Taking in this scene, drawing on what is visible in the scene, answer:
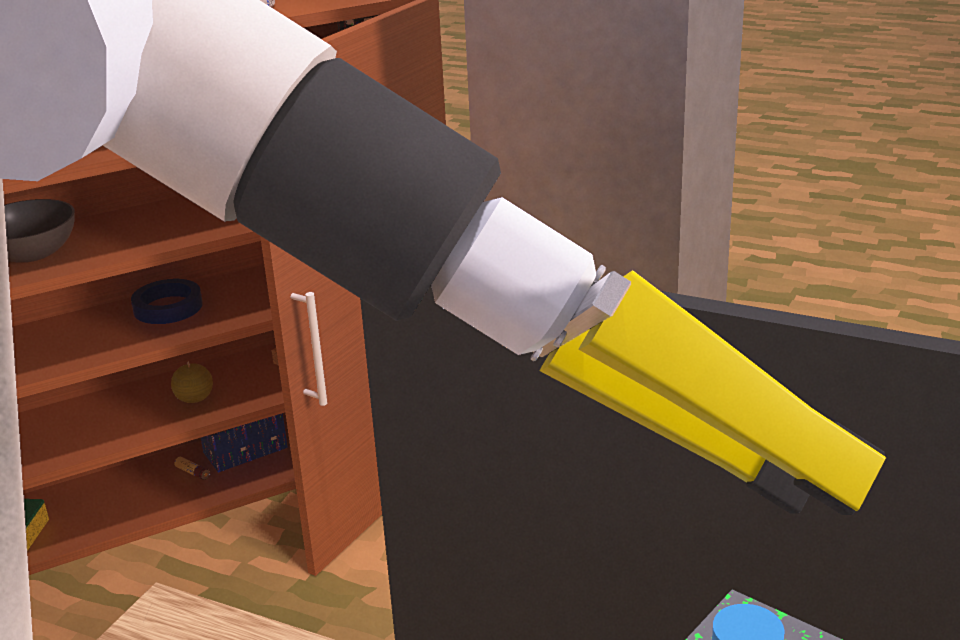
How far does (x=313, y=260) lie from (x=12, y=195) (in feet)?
5.142

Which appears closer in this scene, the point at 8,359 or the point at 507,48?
the point at 8,359

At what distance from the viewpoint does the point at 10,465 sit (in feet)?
1.511

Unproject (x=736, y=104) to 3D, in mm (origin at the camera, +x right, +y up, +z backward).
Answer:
(349, 293, -1653)

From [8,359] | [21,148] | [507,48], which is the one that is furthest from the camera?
[507,48]

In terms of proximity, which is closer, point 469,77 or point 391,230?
point 391,230

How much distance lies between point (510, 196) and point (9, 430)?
45.92 inches

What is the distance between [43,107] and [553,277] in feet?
0.455

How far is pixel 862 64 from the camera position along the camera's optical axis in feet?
12.509

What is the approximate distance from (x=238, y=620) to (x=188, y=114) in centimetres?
56.5

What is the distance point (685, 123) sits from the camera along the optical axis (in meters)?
1.437

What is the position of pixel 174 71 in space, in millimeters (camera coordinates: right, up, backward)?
(-79, 64, -315)

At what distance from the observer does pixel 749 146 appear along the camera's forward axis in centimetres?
323.1

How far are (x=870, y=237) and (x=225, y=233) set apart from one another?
1.566 meters

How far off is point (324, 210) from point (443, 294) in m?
0.044

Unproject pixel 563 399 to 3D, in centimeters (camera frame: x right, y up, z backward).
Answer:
(7.0, -6.7, -102.6)

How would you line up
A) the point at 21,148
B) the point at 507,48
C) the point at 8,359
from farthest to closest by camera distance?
the point at 507,48
the point at 8,359
the point at 21,148

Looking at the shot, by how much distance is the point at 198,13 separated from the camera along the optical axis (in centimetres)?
31.9

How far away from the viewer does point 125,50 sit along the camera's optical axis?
30.6 centimetres

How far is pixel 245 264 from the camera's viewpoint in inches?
77.87

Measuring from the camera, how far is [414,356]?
3.530ft

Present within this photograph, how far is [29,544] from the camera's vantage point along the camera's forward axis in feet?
6.027
